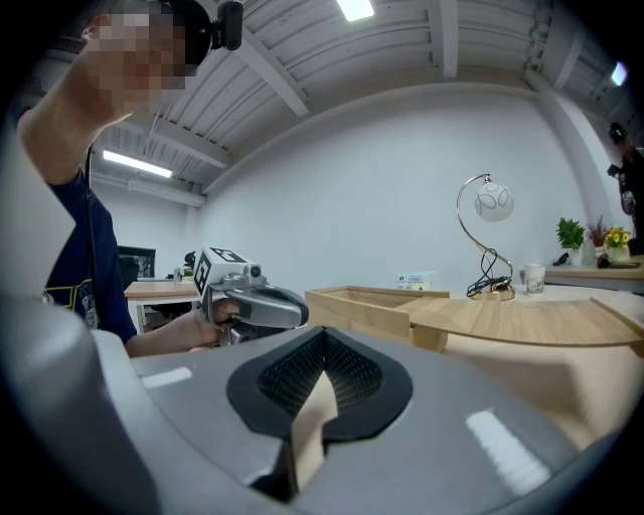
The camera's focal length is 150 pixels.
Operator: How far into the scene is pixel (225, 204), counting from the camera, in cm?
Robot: 204.9 cm.
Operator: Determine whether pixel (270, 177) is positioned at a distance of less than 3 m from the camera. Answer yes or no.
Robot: Yes.
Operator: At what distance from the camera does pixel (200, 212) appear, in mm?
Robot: 2631 mm.
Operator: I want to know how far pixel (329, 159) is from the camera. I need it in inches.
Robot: 47.3 in.
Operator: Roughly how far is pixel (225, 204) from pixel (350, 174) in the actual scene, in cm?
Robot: 196.5 cm.
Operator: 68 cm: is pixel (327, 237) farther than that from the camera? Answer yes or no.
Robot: Yes.
